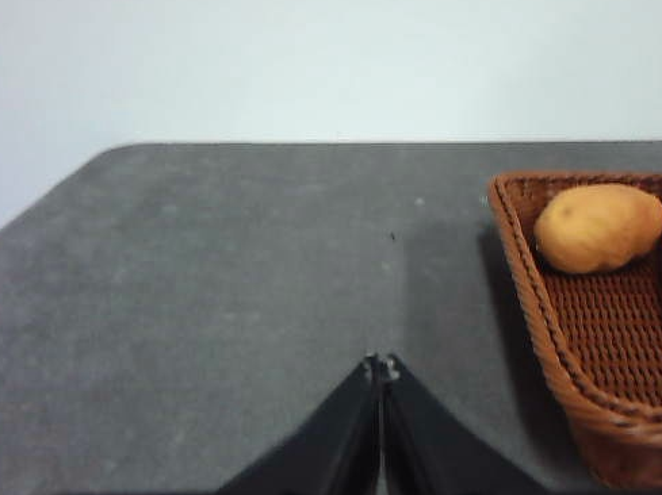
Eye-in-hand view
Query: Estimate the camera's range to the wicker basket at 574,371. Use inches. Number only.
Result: 9.9
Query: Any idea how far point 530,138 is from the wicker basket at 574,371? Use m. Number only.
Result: 0.565
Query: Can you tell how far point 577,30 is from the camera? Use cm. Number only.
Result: 70.0
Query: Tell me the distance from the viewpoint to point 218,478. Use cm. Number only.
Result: 28.7
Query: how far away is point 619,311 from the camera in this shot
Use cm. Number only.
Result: 37.9
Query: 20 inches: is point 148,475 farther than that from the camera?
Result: no
